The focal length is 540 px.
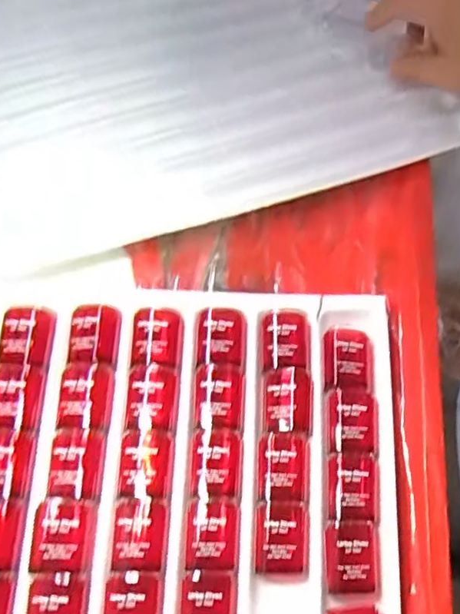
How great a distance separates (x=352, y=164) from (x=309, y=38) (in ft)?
0.406

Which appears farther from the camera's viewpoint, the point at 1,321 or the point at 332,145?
the point at 332,145

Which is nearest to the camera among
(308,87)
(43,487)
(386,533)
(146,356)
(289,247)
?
(386,533)

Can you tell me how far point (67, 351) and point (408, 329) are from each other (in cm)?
22.6

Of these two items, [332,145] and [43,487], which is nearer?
[43,487]

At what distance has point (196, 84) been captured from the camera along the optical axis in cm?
49.8

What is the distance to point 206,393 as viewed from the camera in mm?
344

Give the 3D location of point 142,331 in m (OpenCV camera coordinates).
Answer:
(-0.053, 0.021, 0.374)

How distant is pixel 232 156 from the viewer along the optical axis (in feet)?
1.529

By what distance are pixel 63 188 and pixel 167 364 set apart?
18.8cm

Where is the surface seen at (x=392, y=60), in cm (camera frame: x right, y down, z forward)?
(13.2, -18.3, 47.1)

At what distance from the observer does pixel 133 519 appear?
309mm

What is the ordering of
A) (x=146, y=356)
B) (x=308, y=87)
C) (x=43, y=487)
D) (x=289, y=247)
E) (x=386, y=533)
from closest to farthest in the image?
(x=386, y=533) → (x=43, y=487) → (x=146, y=356) → (x=289, y=247) → (x=308, y=87)

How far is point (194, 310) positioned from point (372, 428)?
14.3cm

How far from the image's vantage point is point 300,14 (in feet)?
1.727

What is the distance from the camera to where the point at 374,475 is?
306 mm

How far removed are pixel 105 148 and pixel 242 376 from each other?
0.221 meters

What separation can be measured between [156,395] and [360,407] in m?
0.127

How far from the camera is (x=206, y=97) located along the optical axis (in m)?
0.491

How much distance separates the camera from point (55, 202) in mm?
483

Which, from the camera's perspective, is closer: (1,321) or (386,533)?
(386,533)

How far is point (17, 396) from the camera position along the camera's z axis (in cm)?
35.9

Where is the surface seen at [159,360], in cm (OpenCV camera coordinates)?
(-4.3, 3.8, 36.3)
